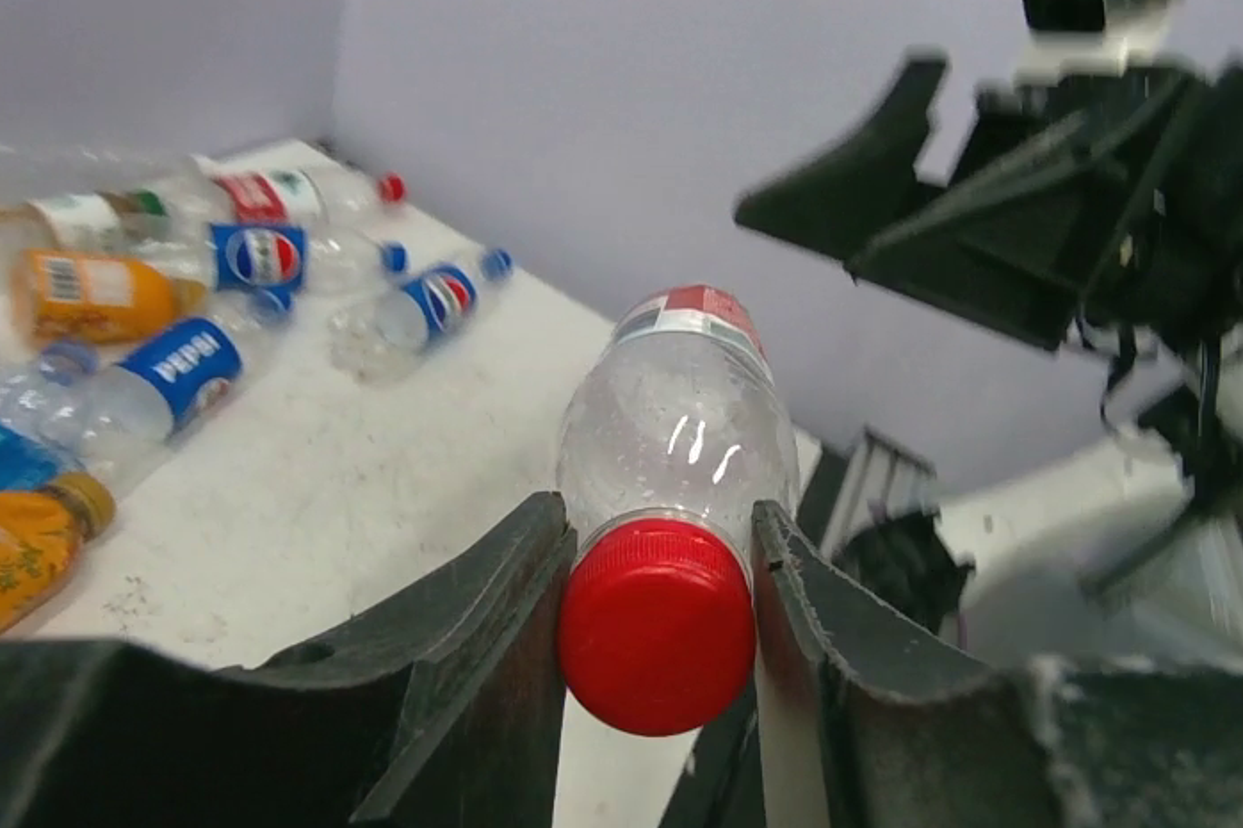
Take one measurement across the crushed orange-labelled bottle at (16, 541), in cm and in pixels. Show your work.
Real size ≈ 6.7 cm
Endpoints: (4, 492), (34, 608)
Apparent size = √((34 - 4)² + (608 - 492)²) = 120 px
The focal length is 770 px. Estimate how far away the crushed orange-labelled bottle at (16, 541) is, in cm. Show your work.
Distance = focal length × real size / apparent size = 770 × 6.7 / 120 = 43.0 cm
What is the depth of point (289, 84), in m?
0.83
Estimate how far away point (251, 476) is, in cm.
55.3
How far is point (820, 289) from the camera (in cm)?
81.3
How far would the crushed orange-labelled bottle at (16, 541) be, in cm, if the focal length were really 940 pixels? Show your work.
Distance = focal length × real size / apparent size = 940 × 6.7 / 120 = 52.5 cm
